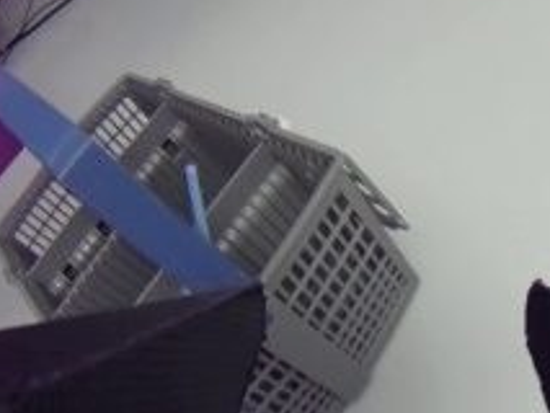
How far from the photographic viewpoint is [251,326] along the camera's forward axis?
0.356ft

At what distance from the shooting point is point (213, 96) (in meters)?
0.54

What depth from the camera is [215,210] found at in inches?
10.88

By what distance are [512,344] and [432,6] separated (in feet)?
0.99

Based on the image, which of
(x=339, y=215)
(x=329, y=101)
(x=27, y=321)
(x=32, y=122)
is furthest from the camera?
(x=27, y=321)

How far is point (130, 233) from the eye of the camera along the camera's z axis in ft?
0.60

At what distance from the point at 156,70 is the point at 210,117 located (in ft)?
1.13

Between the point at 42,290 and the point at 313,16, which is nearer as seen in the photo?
the point at 42,290

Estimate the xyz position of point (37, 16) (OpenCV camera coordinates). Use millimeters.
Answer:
(-487, -355, 1060)

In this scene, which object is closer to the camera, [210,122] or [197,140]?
[210,122]

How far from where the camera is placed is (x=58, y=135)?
0.577 feet

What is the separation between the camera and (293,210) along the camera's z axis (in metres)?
0.29

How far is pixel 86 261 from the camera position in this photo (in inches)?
13.70

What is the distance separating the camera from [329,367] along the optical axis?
0.27 meters

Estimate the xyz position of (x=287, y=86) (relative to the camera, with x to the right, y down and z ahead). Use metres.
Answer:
(0.010, -0.102, 0.494)

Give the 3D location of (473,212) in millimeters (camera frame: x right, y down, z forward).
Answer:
(116, 5, 330)

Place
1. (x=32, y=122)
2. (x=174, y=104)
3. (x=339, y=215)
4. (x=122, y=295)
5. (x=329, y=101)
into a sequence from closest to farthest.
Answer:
(x=32, y=122)
(x=339, y=215)
(x=122, y=295)
(x=174, y=104)
(x=329, y=101)

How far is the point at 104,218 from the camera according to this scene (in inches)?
6.91

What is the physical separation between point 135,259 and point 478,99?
0.24 metres

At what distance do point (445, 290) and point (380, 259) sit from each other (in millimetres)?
59

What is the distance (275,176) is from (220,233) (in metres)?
0.04

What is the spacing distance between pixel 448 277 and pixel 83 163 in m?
0.22

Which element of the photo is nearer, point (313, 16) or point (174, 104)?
point (174, 104)
